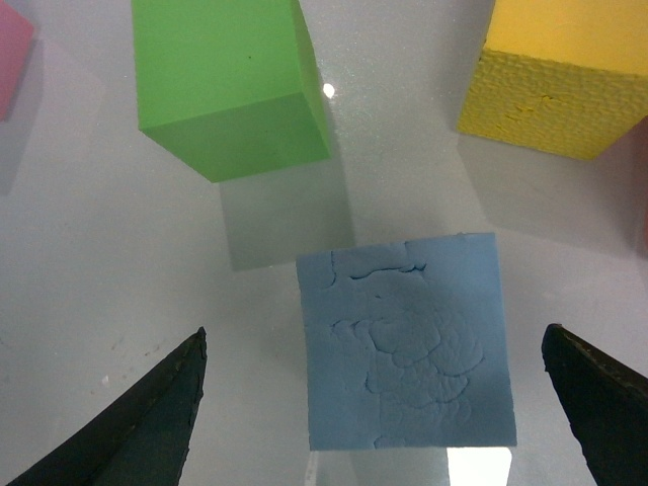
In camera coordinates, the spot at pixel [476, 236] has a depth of 0.117 m.
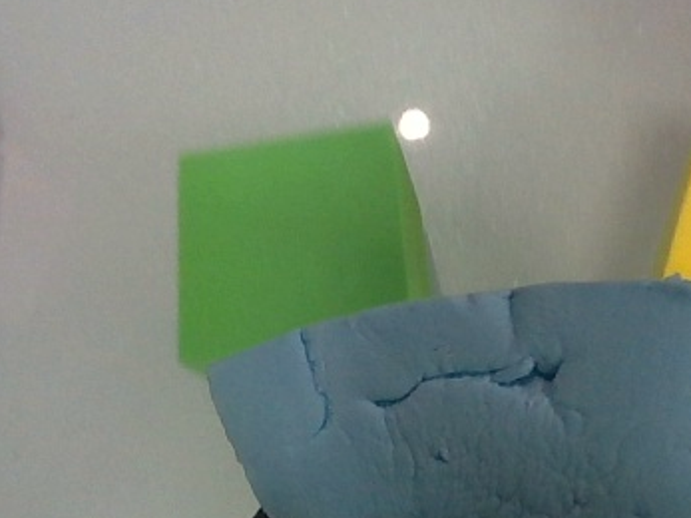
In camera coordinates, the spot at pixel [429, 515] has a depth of 0.079 m.
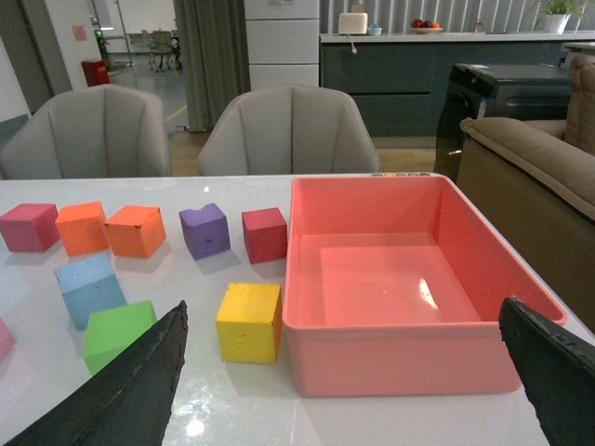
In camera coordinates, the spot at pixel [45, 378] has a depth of 0.399 m.
